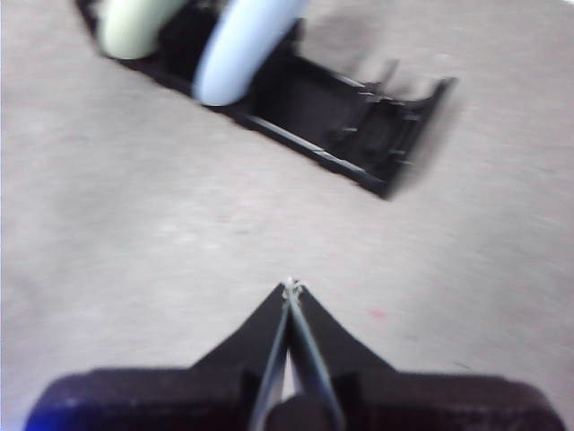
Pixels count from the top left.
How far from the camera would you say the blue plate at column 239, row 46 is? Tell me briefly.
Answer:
33.2 cm or so.
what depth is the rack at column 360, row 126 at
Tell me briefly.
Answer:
46.7 cm, roughly.
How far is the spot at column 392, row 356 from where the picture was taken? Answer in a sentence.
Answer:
It's about 37.7 cm away.
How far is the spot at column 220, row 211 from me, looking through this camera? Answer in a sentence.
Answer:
The depth is 42.8 cm.
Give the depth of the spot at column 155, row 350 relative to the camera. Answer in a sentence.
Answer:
I'd say 37.1 cm.
